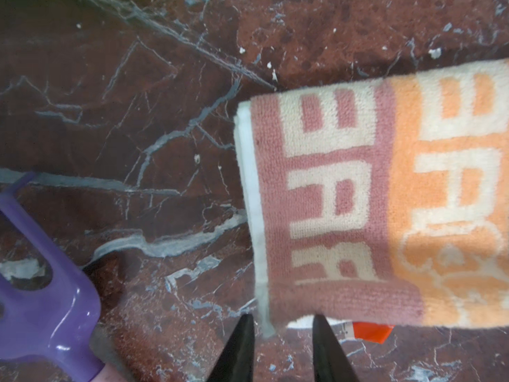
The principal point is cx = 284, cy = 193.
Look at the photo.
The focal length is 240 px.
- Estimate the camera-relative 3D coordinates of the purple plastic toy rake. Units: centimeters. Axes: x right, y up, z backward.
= (-12.5, -6.4, -12.3)
